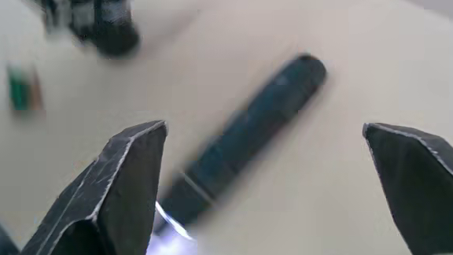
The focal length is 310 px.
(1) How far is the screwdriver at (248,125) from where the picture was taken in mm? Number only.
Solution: 234
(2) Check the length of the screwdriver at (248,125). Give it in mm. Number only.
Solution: 163
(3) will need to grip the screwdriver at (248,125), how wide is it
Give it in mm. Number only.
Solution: 31
